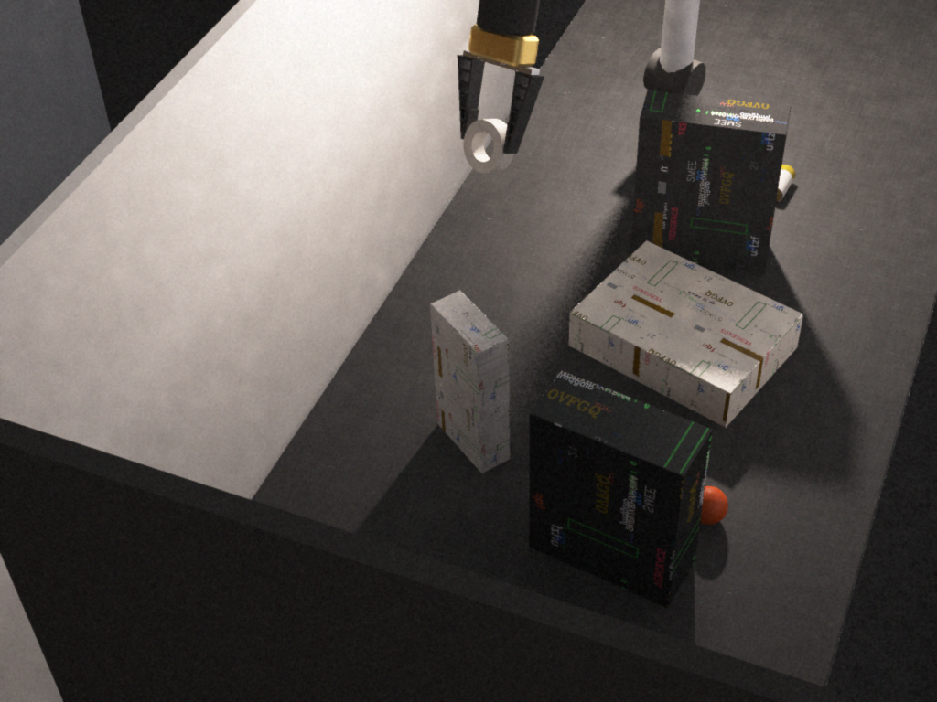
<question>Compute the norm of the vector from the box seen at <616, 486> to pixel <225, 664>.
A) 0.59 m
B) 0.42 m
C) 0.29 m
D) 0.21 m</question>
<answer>B</answer>
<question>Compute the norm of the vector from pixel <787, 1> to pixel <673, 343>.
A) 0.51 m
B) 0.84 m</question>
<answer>B</answer>
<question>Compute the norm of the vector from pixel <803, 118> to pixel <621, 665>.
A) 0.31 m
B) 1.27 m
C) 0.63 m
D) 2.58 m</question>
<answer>B</answer>
